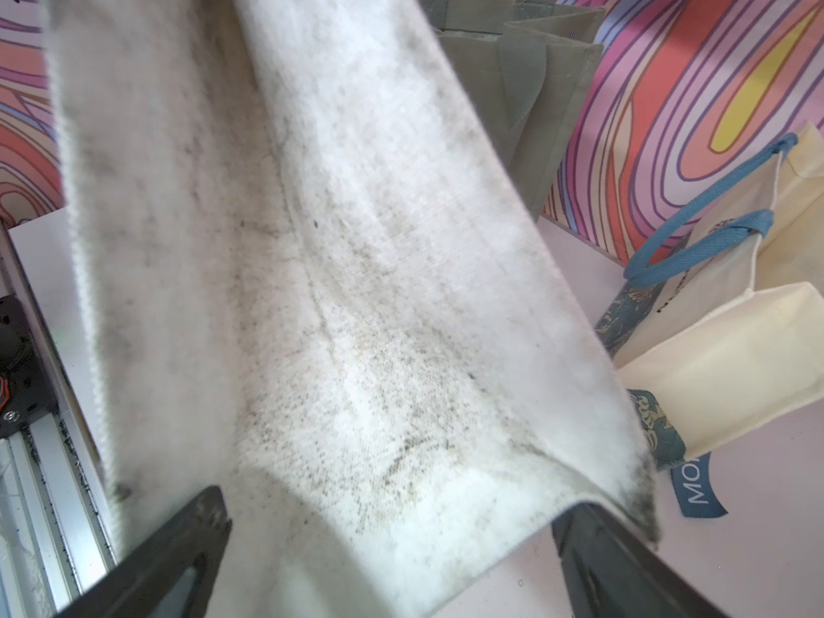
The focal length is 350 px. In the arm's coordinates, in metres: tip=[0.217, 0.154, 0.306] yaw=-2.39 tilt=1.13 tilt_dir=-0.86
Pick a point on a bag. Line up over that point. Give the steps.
Bag: at (345, 268)
Where the gripper would land: (390, 520)
Gap right in the picture ~ -0.020 m
Gap up in the picture ~ 0.069 m
Picture right, in the arm's axes = (cos(yaw), sin(yaw)) = (cos(-2.39), sin(-2.39)) = (-0.731, -0.683)
Picture up, in the arm's axes = (-sin(yaw), cos(yaw)) = (0.683, -0.731)
Move = gap right * picture right + gap up * picture up = -0.020 * (-0.731, -0.683) + 0.069 * (0.683, -0.731) = (0.062, -0.037) m
Goal = tip + move = (0.217, 0.154) + (0.062, -0.037) = (0.279, 0.117) m
Distance to move = sqrt(0.062**2 + (-0.037)**2) = 0.072 m
Lined up already (within 0.02 m)? 0.072 >= 0.02, so no
